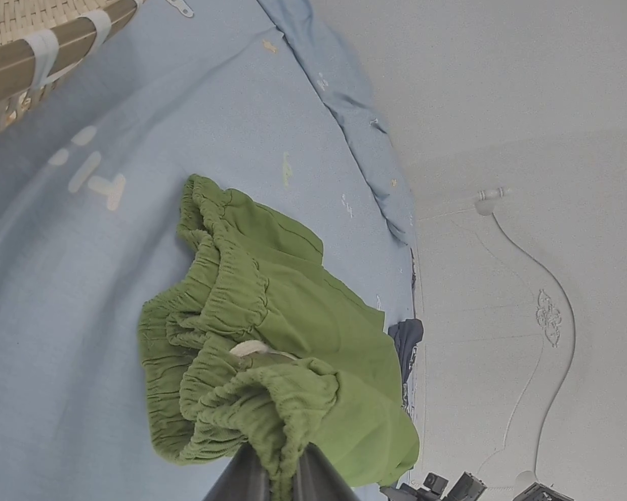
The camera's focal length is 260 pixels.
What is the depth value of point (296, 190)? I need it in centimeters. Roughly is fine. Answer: The depth is 32 centimeters.
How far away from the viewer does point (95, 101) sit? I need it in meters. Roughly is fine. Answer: It's roughly 0.11 meters from the lens.
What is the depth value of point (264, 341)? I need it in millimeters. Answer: Maybe 120 millimeters.
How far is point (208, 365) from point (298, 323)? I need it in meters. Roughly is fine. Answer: approx 0.05 meters
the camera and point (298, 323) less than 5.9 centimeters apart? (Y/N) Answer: N
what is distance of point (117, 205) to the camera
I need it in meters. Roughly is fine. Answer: 0.12 meters from the camera.
